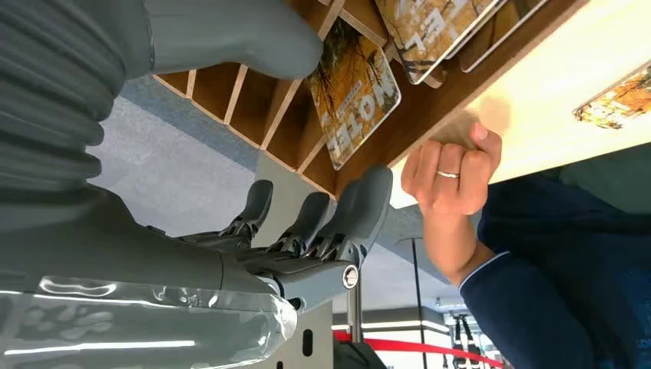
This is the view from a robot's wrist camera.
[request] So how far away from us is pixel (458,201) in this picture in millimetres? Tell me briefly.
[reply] The depth of pixel (458,201) is 338 mm.
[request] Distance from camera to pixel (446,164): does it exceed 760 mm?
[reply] No
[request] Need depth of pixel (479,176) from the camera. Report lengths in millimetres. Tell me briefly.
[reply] The distance from the camera to pixel (479,176) is 320 mm.
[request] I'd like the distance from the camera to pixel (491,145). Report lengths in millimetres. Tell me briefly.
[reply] The distance between the lens and pixel (491,145) is 322 mm.
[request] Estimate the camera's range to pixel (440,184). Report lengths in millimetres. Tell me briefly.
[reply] Pixel (440,184) is at a depth of 341 mm.
